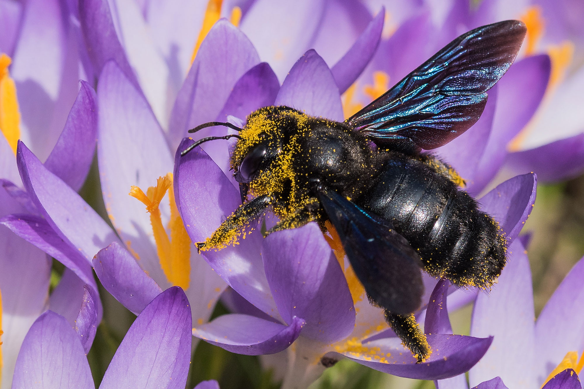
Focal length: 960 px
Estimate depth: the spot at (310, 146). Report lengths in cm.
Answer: Its depth is about 7.7 centimetres.
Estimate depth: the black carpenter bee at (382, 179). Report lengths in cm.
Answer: Its depth is about 7.9 centimetres.
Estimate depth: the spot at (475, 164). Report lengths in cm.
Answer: Its depth is about 9.5 centimetres.
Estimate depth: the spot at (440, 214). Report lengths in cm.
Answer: Its depth is about 7.8 centimetres.
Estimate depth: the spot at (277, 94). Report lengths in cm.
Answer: Its depth is about 9.1 centimetres.
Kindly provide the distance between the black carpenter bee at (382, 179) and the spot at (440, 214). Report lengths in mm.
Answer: 5 millimetres or so.
